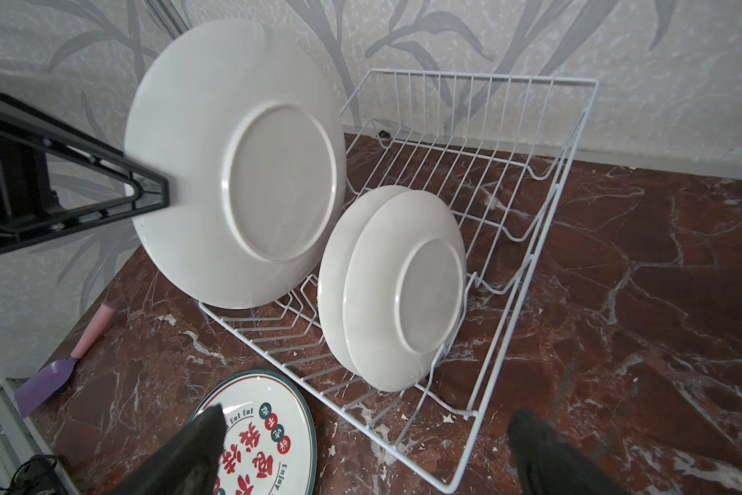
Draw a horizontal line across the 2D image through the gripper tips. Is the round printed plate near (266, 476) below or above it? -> Below.
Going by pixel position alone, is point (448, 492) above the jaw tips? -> No.
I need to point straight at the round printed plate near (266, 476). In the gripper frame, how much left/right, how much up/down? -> Left 4.4 inches, then down 11.5 inches.
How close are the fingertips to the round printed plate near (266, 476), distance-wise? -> Roughly 13.4 inches.
